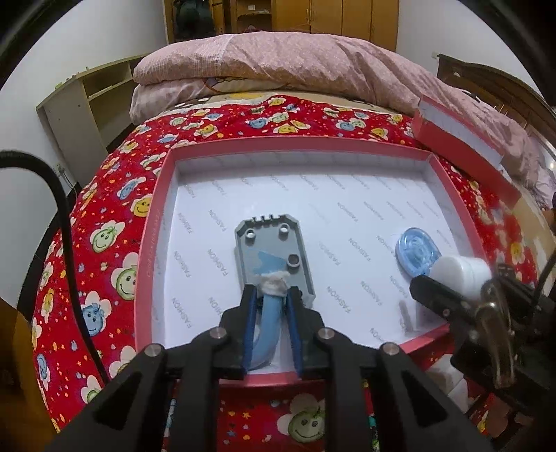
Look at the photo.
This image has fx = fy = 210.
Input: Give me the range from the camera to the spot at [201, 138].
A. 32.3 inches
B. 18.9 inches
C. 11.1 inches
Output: C.
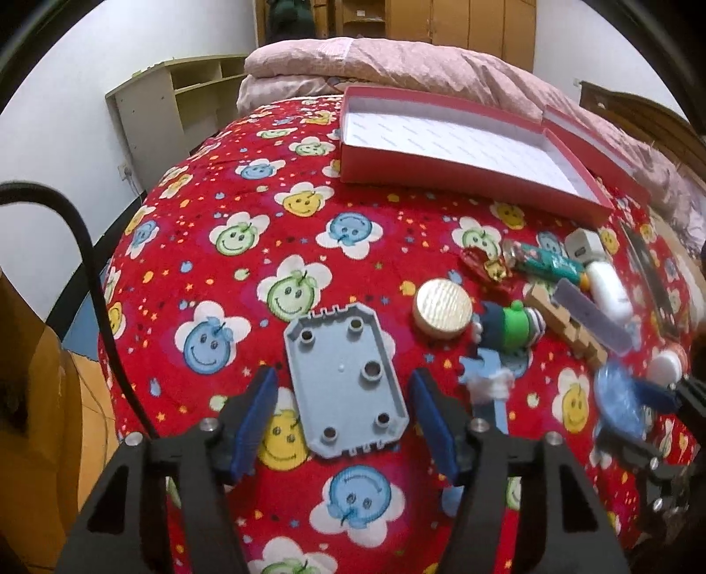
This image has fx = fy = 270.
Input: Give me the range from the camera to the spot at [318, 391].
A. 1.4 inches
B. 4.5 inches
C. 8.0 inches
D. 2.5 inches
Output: B.
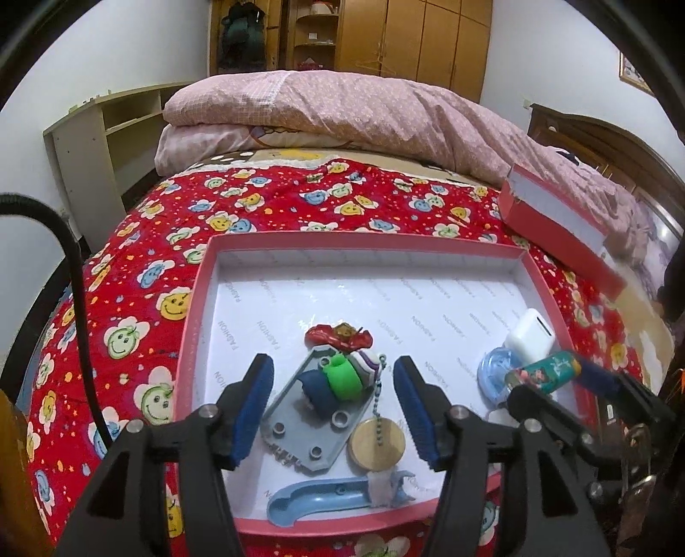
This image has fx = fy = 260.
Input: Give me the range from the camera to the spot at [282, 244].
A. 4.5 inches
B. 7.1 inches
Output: B.
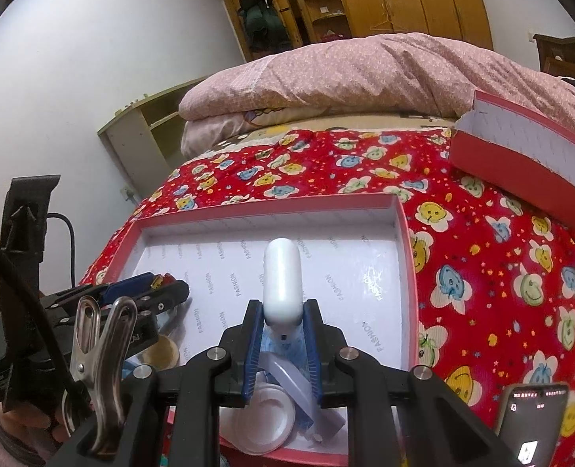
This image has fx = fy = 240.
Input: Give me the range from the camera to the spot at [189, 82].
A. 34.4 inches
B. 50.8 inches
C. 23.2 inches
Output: B.
